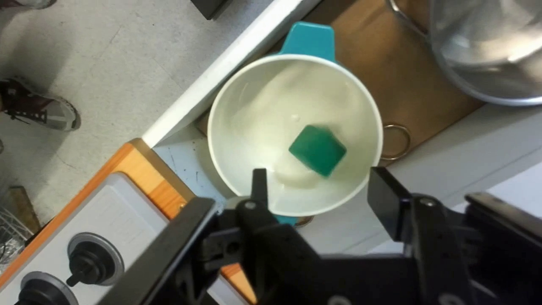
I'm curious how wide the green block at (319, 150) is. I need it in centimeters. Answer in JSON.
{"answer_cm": 4.1}
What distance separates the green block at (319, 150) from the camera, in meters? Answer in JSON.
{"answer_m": 0.258}
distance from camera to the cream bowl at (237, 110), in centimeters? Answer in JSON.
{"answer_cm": 25.9}
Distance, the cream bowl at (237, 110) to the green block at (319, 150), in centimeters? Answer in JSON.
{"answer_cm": 7.6}
